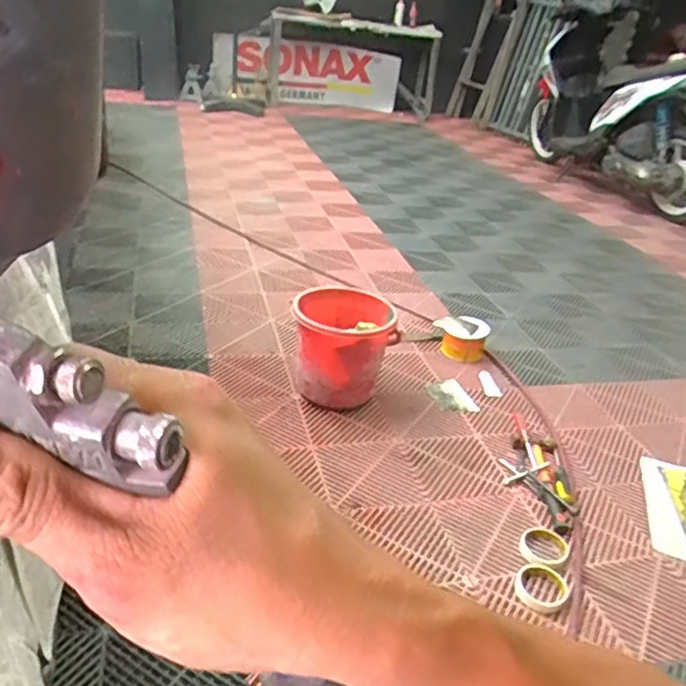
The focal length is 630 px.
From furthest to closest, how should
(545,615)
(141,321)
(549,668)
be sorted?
1. (141,321)
2. (545,615)
3. (549,668)

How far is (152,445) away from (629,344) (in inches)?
83.91

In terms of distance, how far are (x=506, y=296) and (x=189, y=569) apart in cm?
221.6

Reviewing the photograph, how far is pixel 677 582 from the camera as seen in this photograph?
116.2 centimetres

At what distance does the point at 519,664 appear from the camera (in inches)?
8.73

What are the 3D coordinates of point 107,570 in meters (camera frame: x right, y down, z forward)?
(-0.062, 0.060, 0.167)

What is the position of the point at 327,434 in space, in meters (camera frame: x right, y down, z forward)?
(-0.035, 0.206, 1.421)

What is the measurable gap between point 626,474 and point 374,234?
5.355 ft

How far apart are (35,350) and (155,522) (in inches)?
2.23

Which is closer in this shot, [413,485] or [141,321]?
[413,485]

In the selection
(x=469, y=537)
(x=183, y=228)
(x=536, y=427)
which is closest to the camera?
(x=469, y=537)

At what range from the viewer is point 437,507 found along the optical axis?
4.138 feet

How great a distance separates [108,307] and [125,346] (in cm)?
22.4

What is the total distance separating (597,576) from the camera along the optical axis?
45.21 inches

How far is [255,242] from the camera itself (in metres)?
2.552

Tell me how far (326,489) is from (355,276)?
116.6cm

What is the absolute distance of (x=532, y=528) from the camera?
1220 mm

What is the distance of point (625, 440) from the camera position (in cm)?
154.6

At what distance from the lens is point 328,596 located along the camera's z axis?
0.185 meters

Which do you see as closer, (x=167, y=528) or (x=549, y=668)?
(x=167, y=528)

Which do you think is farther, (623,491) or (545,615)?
(623,491)

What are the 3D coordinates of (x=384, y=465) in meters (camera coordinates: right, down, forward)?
(0.090, 0.263, 1.352)

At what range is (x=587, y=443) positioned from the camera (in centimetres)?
151.4
